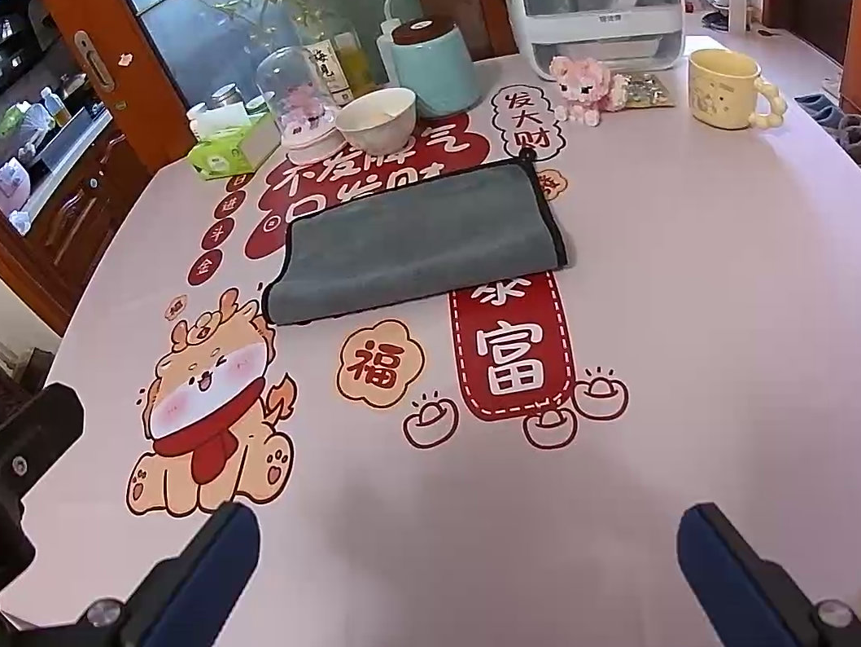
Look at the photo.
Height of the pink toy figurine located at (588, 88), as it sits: 75 mm
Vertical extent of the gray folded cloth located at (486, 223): 29 mm
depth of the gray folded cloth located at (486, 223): 477 mm
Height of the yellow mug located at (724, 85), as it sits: 82 mm
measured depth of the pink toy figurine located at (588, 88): 541 mm
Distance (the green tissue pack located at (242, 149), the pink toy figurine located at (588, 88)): 514 mm
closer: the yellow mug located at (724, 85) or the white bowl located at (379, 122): the yellow mug
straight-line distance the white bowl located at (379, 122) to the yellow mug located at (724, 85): 452 mm
